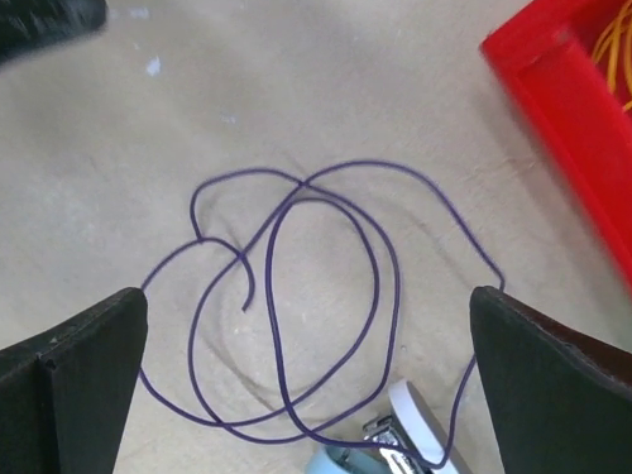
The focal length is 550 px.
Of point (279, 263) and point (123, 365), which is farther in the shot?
point (279, 263)

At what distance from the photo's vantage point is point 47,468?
3.67 inches

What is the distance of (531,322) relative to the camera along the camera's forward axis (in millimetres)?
112

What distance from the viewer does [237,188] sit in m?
0.225

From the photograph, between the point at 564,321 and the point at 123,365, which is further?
the point at 564,321

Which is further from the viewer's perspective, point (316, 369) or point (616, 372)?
point (316, 369)

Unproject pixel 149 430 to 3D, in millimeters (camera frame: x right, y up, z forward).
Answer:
(-74, -86, 241)

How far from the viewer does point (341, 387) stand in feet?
0.756

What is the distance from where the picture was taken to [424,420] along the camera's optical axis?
0.666 feet

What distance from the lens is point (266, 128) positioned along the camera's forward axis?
0.724ft

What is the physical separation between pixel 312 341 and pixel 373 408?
38 mm

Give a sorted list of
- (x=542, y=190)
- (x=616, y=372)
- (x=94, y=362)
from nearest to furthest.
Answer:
(x=616, y=372)
(x=94, y=362)
(x=542, y=190)

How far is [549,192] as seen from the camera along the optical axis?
0.213 m

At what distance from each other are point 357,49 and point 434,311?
0.355 ft

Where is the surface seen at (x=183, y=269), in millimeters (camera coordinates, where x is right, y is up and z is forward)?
(-56, -14, 231)

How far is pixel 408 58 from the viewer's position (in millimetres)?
212

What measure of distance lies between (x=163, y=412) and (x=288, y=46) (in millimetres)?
164

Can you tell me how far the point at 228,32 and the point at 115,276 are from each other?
11.2 centimetres

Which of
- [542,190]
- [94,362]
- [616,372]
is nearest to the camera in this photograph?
[616,372]

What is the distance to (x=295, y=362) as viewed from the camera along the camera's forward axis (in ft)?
0.757

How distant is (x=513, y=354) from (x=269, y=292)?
127mm

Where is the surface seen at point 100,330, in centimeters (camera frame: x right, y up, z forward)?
(-4.6, -2.0, 11.6)

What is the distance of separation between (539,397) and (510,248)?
12.0 cm
